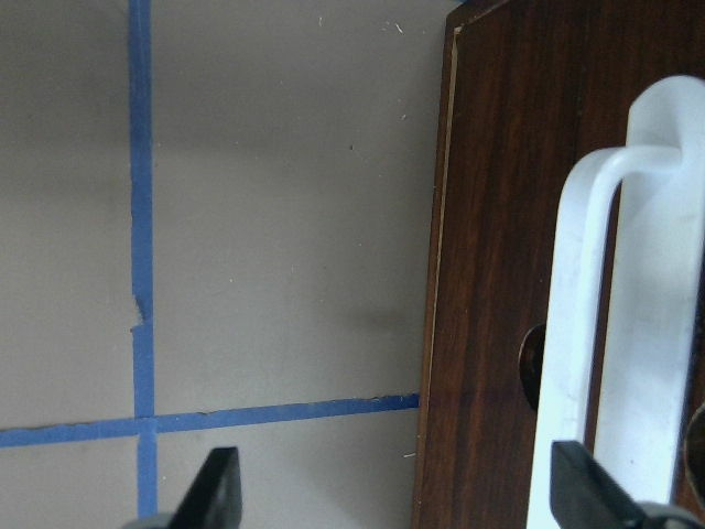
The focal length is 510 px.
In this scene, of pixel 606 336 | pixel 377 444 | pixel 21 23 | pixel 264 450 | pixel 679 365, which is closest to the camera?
pixel 679 365

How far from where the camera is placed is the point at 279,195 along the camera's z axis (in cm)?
27.5

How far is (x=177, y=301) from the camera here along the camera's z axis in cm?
26.5

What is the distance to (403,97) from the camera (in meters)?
0.29

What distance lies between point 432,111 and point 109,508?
28.0cm

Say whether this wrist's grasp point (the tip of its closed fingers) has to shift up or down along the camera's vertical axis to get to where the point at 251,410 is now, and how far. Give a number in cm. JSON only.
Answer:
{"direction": "down", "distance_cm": 2.4}

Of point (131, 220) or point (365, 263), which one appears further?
point (365, 263)

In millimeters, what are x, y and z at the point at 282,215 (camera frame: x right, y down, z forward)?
(-42, -25, 277)

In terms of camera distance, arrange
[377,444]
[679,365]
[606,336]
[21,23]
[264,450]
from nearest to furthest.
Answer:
[679,365] < [606,336] < [21,23] < [264,450] < [377,444]

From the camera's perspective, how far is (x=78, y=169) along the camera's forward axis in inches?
9.53

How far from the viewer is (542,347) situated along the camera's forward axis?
0.21 m

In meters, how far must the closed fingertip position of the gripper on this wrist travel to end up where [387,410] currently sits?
0.16

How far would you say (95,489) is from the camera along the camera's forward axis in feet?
0.87

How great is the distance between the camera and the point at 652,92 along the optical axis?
0.15 m

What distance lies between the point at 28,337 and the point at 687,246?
0.28 m

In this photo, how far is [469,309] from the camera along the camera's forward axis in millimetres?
263

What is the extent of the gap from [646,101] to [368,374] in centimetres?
20.9

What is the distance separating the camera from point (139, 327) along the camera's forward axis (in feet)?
0.86

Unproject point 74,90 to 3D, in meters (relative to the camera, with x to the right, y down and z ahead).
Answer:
(-0.133, -0.080, 0.237)

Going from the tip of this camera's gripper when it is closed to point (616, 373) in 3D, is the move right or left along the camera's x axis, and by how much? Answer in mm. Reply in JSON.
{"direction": "right", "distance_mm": 69}

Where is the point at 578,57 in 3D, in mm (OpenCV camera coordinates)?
(82, -76, 190)

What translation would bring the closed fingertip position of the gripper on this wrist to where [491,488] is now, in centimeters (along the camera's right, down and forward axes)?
(5.3, 4.9, 8.4)

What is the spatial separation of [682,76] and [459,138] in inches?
5.35

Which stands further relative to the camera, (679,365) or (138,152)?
(138,152)

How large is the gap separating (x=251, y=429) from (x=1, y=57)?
0.22m

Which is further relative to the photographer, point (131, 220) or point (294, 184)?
point (294, 184)

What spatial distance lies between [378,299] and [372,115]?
0.11m
